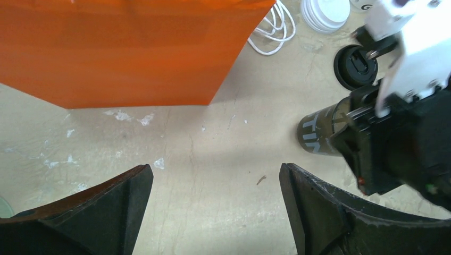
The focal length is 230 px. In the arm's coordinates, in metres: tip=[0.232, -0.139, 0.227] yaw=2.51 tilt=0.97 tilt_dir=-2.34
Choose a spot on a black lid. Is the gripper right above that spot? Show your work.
Black lid: at (354, 68)
Spot straight below the gripper: (194, 162)
Error right in the image ≈ 0.280 m
Error up in the image ≈ 0.170 m
Image right, in the arm's axes = (cos(yaw), sin(yaw)) = (cos(2.51), sin(2.51)) = (-0.807, 0.590)
Image up, in the arm's axes = (-sin(yaw), cos(yaw)) = (-0.590, -0.807)
Move = error right × image right + error up × image up = 0.280 × (-0.807, 0.590) + 0.170 × (-0.590, -0.807) = (-0.326, 0.028) m
Goal = tip + move = (0.232, -0.139) + (-0.326, 0.028) = (-0.094, -0.111) m
Length of the move = √((-0.326)² + 0.028²) = 0.327 m
Lined up (within 0.02 m)? 0.327 ≥ 0.02, so no
